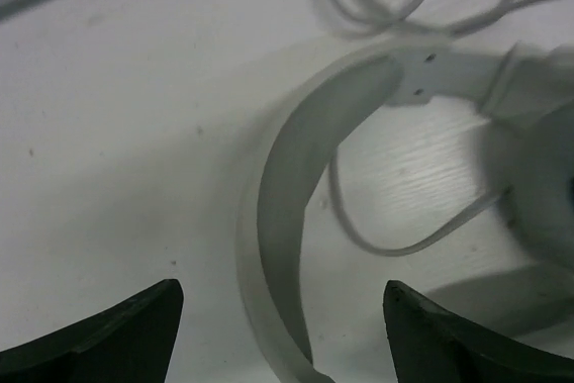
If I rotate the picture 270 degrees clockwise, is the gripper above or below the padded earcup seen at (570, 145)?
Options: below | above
below
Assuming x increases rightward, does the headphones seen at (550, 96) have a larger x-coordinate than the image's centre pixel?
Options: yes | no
yes
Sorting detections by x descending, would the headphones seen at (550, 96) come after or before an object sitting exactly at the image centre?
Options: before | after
before
